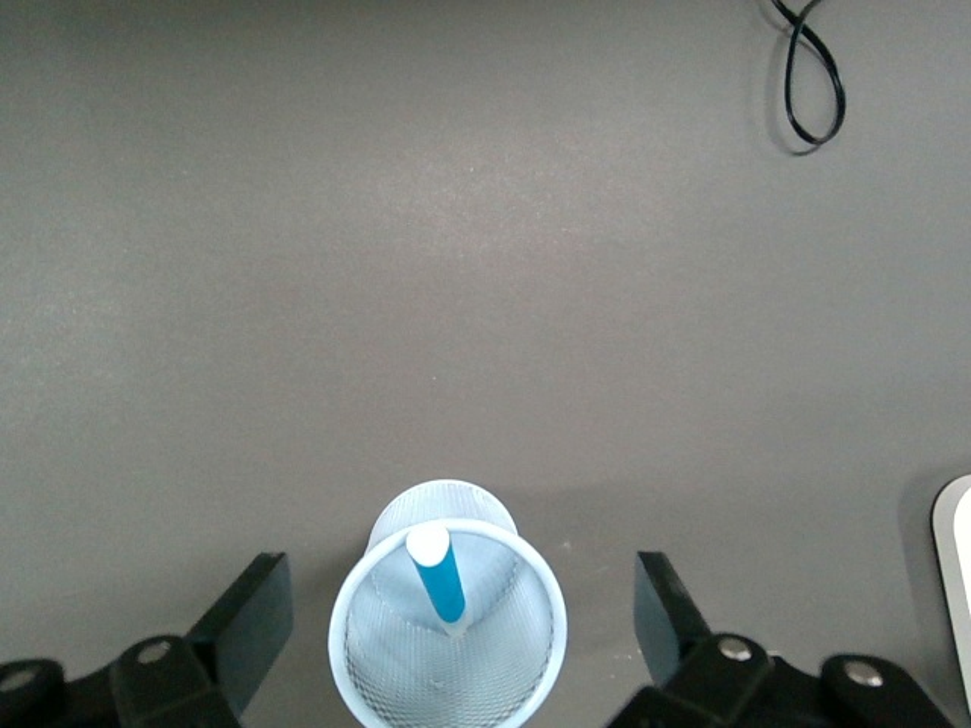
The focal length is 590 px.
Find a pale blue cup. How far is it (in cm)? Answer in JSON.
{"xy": [448, 699], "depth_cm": 24.8}
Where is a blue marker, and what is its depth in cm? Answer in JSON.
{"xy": [442, 574], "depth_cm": 21.6}
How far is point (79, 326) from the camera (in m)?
0.290
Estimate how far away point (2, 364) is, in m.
0.284
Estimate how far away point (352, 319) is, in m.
0.308
